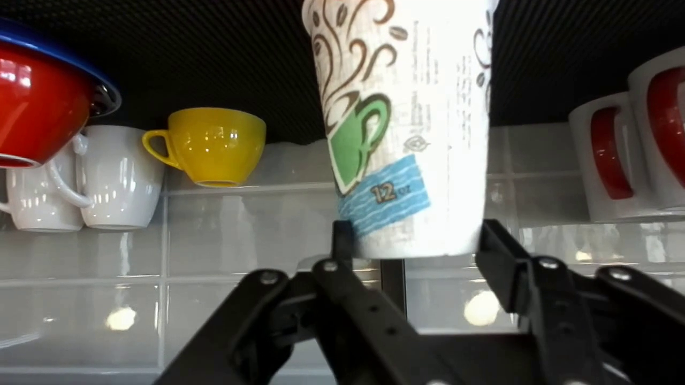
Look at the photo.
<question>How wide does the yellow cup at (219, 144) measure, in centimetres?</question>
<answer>Approximately 7.3 cm</answer>
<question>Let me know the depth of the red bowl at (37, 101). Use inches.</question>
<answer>Approximately 8.9 in</answer>
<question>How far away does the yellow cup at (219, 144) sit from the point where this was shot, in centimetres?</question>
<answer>Approximately 35.7 cm</answer>
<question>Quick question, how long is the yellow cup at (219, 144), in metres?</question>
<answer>Approximately 0.113 m</answer>
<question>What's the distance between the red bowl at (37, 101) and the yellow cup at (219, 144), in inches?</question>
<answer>Approximately 5.8 in</answer>
